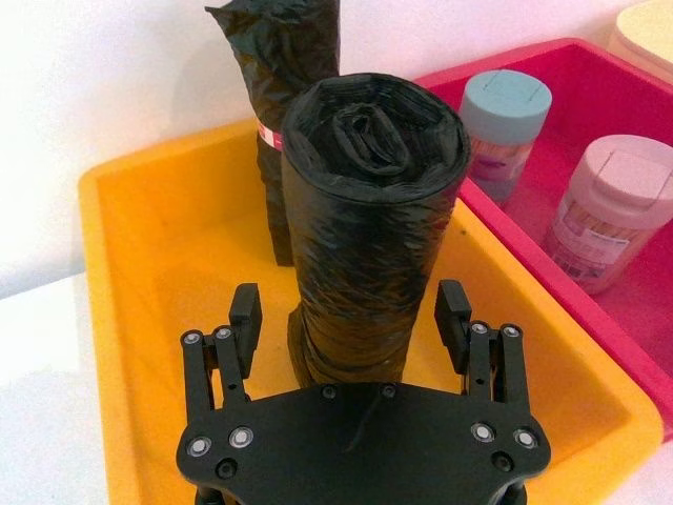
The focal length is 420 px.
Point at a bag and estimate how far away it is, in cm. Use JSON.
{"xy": [373, 210], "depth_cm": 8.2}
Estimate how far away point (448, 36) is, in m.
0.281
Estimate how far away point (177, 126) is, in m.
0.251
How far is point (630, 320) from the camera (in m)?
0.240
